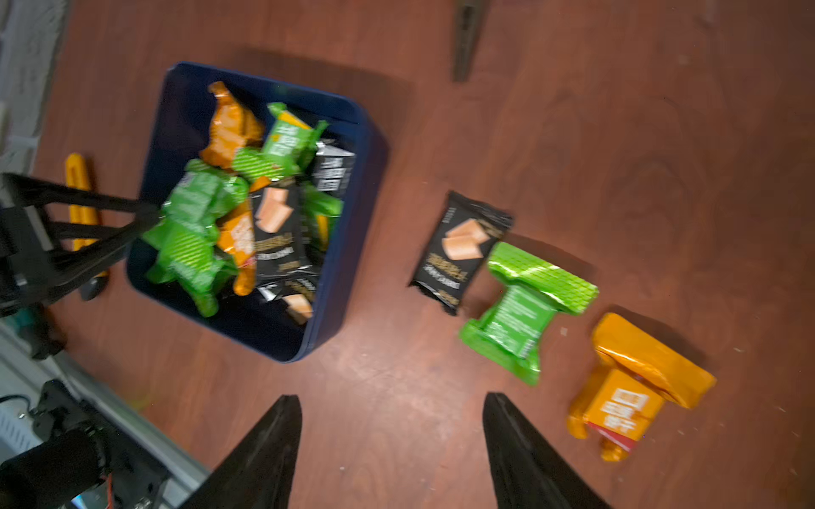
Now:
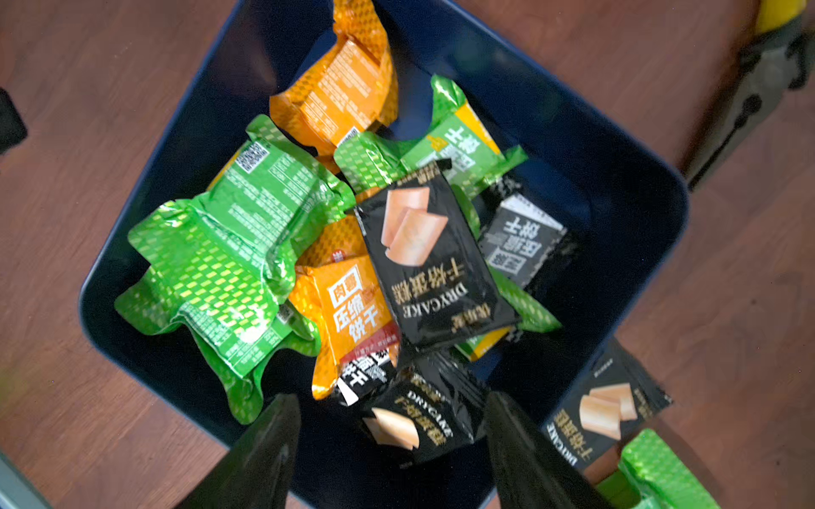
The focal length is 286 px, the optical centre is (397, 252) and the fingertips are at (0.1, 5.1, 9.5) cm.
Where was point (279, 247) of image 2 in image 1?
[206, 218]
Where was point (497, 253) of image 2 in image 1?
[321, 182]
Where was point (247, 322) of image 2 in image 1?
[202, 263]
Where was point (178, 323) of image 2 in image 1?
[172, 272]
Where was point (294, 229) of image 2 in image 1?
[213, 207]
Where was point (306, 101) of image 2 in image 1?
[212, 143]
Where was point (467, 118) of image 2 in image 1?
[286, 118]
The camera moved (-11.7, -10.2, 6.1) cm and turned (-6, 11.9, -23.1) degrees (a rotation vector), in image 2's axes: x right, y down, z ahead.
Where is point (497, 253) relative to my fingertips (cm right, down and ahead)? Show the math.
In image 1: (321, 182)
Lens distortion: small
Without the rotation = (321, 182) rotated by (6, -11.9, 23.1) degrees = (295, 104)
Shift in x = 295 - 497 = -202 px
Pixels from centre = 295 - 397 = -102 px
Depth = (focal length * move right - pixels from centre * move ahead) / shift = (286 * (-11.7) - (-102) * 6.1) / (-202) = (-3346.2 - (-622.2)) / (-202) = -2724 / (-202) = 13.5 cm
Right of the camera = (x - centre x) * depth / focal length = (497 - 397) * 13.5 / 286 = 4.7 cm
Down from the camera = (y - centre y) * depth / focal length = (253 - 252) * 13.5 / 286 = 0.0 cm
Offset = (right, down, depth) - fingertips = (4.7, 0.0, 13.5) - (0.1, 5.1, 9.5) = (4.6, -5.1, 4.0) cm
Between the fingers? no
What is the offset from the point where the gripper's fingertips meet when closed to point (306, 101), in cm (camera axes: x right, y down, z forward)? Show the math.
In image 1: (212, 143)
Lens distortion: small
Without the rotation = (212, 143) rotated by (6, -11.9, 23.1) degrees = (181, -8)
Shift in x = 181 - 306 = -125 px
Pixels from centre = 181 - 397 = -216 px
Depth = (focal length * move right - pixels from centre * move ahead) / shift = (286 * (-11.7) - (-216) * 6.1) / (-125) = (-3346.2 - (-1317.6)) / (-125) = -2028.6 / (-125) = 16.2 cm
Right of the camera ~ -5.1 cm
Down from the camera ~ -8.0 cm
Offset = (right, down, depth) - fingertips = (-5.1, -8.0, 16.2) - (0.1, 5.1, 9.5) = (-5.2, -13.1, 6.7) cm
Between the fingers? no
